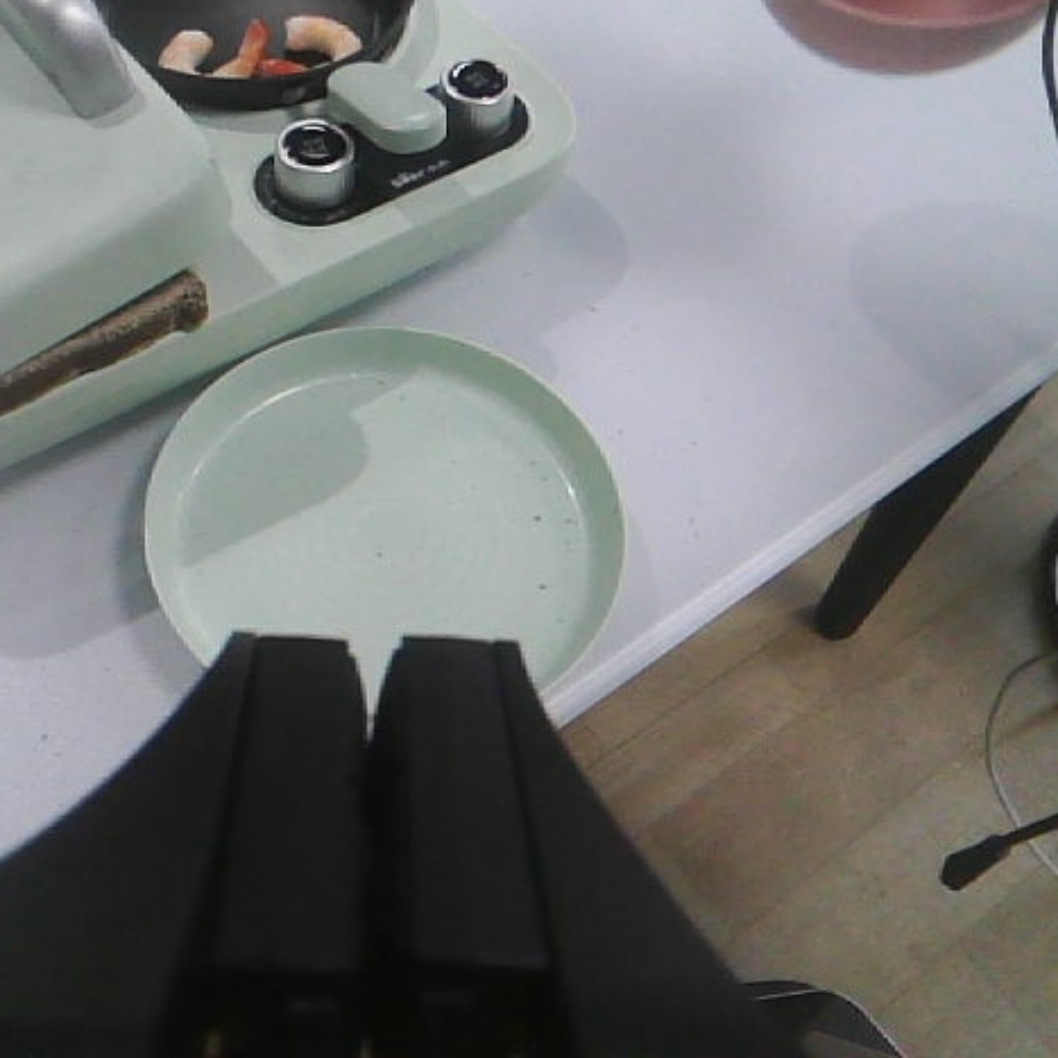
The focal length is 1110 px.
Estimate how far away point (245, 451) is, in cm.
45.5
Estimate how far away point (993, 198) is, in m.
0.570
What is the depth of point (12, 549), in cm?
43.3
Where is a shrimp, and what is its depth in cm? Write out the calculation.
Location: (306, 32)
Edges: (287, 29), (362, 46)
Apparent size = √((362 - 287)² + (46 - 29)²) = 77 px
Physical size ≈ 3.8 cm
Depth = focal length · physical size / apparent size = 1110 · 3.8 / 77 = 54.8 cm
